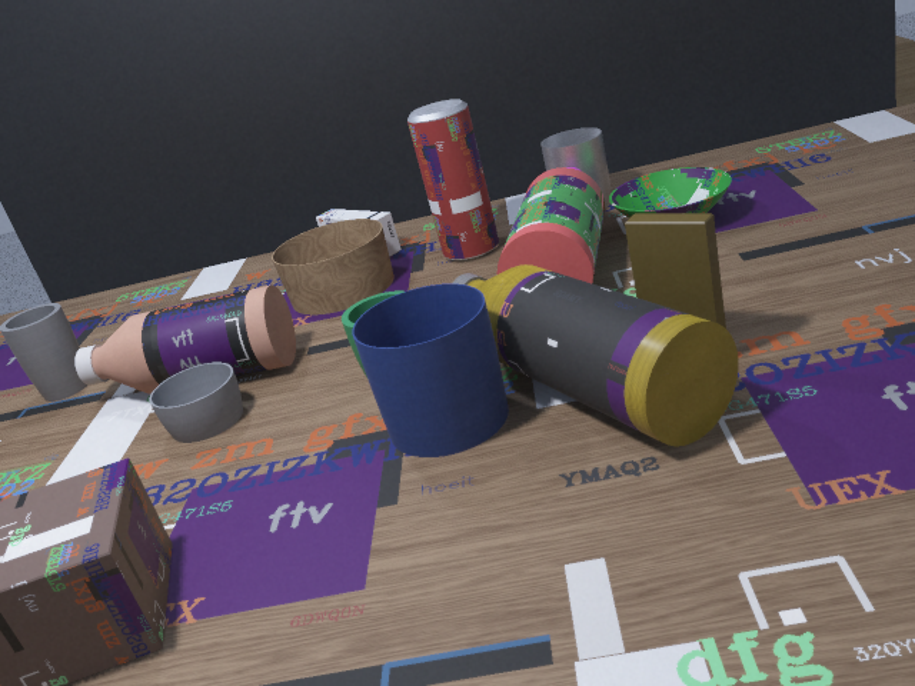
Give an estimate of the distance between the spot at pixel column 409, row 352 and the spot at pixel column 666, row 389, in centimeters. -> 14
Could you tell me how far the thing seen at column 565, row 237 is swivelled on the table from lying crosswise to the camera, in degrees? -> 78
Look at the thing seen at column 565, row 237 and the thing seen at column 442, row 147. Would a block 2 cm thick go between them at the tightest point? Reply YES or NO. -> YES
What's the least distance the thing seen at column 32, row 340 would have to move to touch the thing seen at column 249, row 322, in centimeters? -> 3
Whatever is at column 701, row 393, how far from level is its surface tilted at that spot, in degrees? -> 90
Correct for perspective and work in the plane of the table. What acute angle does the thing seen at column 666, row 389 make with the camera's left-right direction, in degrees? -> 57
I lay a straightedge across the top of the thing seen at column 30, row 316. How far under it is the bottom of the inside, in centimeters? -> 6
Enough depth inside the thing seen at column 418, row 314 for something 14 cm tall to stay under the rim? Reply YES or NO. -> NO
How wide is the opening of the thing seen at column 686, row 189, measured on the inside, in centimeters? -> 9
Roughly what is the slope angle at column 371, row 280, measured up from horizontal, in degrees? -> 86
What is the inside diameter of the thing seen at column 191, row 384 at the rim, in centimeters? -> 6
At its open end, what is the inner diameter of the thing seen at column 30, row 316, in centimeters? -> 4
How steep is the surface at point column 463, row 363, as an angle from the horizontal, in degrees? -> 89
